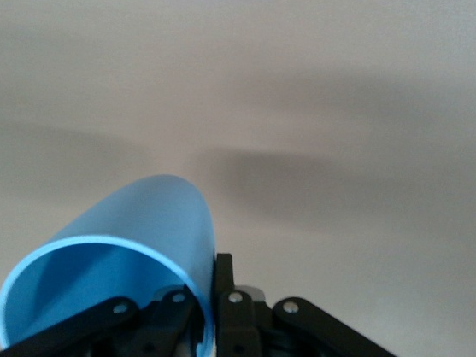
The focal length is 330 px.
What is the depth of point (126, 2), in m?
0.263
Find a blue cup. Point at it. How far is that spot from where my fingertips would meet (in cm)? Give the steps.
Where the fingertips would meet: pixel (215, 273), depth ≈ 16.4 cm
Blue cup: pixel (143, 242), depth ≈ 11.7 cm
Forward = object depth - fingertip depth = 11.7 - 16.4 = -4.7 cm
Right of the fingertips ≈ -2.3 cm
Down from the fingertips ≈ -2.8 cm
Total distance = √(forward² + right² + down²) = √((-4.7)² + (-2.3)² + (-2.8)²) = 5.9 cm
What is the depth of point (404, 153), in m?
0.310
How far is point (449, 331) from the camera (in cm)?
40.6
